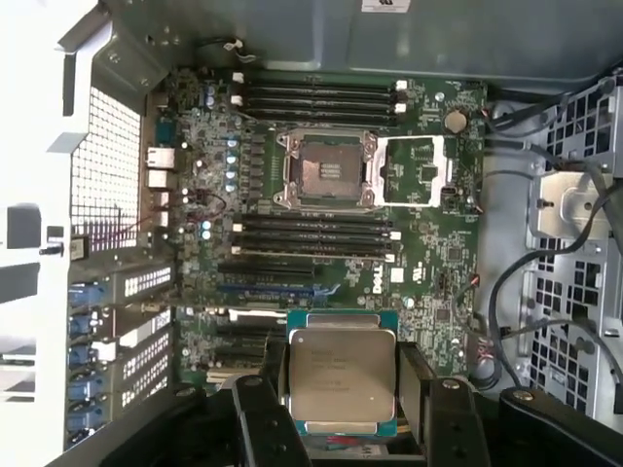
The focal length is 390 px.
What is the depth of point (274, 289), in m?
0.361
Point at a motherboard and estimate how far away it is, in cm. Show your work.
Position in the image: (323, 195)
Edges: (173, 225), (477, 234)
Size in pixels = sqrt((477 - 173)**2 + (234 - 225)**2) = 304 px
Physical size ~ 28.6 cm
Depth = focal length * physical size / size in pixels = 390 * 28.6 / 304 = 36.7 cm
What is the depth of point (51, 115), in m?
0.225
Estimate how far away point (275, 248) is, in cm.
35.9
